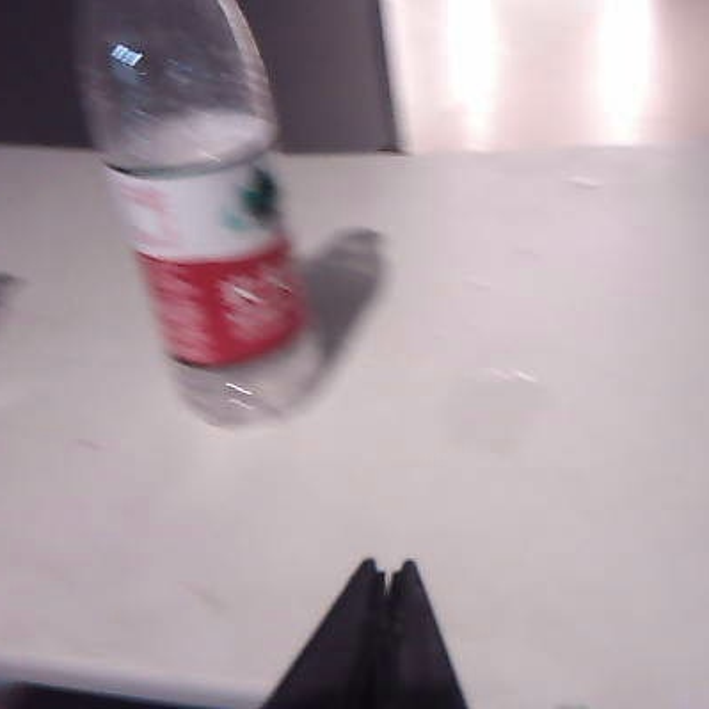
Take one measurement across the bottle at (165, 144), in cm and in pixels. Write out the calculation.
Physical size ≈ 6.7 cm
Opposite edges: (104, 160), (274, 117)
Size in pixels = √((274 − 104)² + (160 − 117)²) = 175 px
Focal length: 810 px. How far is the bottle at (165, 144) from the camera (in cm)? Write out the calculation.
Depth = focal length × physical size ÷ size in pixels = 810 × 6.7 ÷ 175 = 31.0 cm
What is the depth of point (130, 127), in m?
0.299
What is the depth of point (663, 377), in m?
0.381
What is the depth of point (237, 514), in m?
0.326
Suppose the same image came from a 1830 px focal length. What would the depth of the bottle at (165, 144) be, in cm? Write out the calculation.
Depth = focal length × physical size ÷ size in pixels = 1830 × 6.7 ÷ 175 = 70.1 cm
